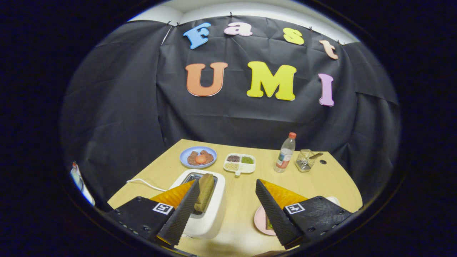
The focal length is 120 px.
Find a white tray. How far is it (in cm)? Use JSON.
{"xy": [246, 168], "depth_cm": 53.0}
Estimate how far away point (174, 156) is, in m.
0.573
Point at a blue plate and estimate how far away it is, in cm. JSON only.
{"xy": [197, 148], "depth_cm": 66.3}
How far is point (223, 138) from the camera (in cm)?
88.6
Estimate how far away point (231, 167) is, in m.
0.529
